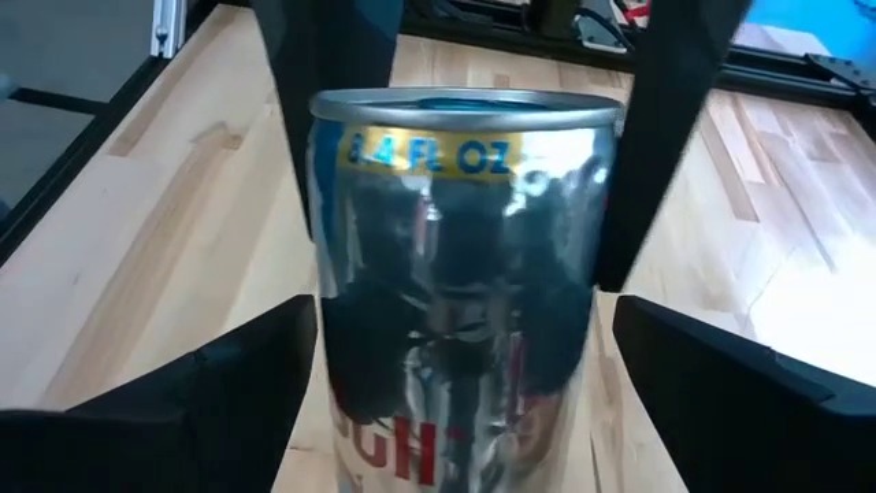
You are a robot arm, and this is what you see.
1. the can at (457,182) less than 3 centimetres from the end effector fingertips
no
